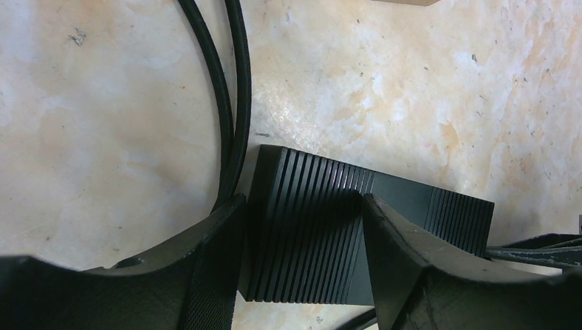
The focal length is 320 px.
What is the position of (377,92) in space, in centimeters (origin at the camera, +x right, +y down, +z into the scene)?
(4.9, -4.2, 18.0)

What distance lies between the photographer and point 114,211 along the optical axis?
5.35 inches

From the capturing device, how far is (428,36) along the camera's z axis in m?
0.192

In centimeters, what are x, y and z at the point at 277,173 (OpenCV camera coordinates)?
(-0.5, 0.3, 13.3)

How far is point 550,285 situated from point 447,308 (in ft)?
0.081

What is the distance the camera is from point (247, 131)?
147 mm

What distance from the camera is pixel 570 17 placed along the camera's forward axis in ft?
0.803

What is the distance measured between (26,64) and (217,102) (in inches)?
2.77

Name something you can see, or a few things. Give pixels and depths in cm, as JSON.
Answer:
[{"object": "ribbed adapter", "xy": [430, 213], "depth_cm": 16.6}]

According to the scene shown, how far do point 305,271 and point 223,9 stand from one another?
125 mm

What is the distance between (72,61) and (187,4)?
5.1 centimetres

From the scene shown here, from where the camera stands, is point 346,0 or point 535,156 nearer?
point 346,0

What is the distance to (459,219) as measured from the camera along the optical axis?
0.575ft

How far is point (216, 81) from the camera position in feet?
0.471

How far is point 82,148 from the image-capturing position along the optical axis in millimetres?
130

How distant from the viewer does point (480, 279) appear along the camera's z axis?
0.049 m

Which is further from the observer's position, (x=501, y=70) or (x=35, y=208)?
(x=501, y=70)

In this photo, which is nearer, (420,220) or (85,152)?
(85,152)
